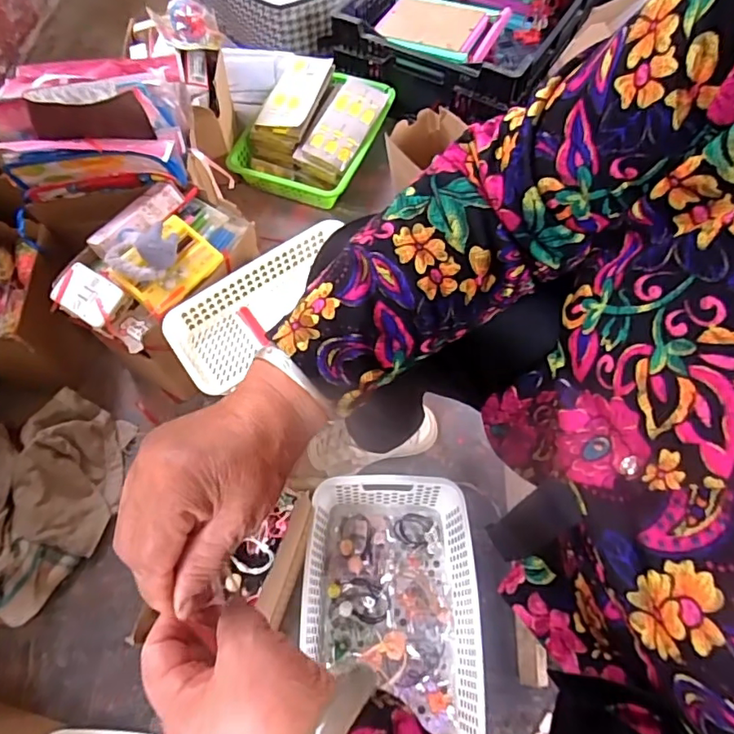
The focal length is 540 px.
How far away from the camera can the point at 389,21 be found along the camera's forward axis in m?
1.010

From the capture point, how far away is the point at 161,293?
0.651m

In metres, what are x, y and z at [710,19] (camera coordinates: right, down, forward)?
(0.128, -0.130, 0.192)

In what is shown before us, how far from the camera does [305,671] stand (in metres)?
0.258

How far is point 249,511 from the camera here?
0.277m

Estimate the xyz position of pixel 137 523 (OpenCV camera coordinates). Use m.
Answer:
(-0.110, 0.073, 0.266)

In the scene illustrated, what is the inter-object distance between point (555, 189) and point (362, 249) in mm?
116

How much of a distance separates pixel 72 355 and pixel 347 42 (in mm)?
785

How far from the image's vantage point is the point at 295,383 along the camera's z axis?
0.980 feet

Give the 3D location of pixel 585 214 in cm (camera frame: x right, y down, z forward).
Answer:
(12.0, -8.6, 29.3)

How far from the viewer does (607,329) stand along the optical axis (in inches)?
11.05

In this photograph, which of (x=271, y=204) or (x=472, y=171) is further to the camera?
(x=271, y=204)

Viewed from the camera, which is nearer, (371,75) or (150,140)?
(150,140)

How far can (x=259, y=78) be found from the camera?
3.737 feet

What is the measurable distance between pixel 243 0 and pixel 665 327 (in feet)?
3.900

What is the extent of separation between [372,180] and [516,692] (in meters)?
0.857

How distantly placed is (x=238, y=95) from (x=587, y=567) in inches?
45.86

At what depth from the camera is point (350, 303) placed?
31.2 centimetres

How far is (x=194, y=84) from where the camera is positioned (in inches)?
34.45

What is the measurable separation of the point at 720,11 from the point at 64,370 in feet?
2.909

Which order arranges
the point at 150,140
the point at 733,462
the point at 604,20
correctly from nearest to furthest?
the point at 733,462 < the point at 150,140 < the point at 604,20

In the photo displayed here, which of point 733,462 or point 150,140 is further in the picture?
point 150,140

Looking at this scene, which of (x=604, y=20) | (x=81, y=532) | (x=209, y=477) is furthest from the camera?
(x=604, y=20)
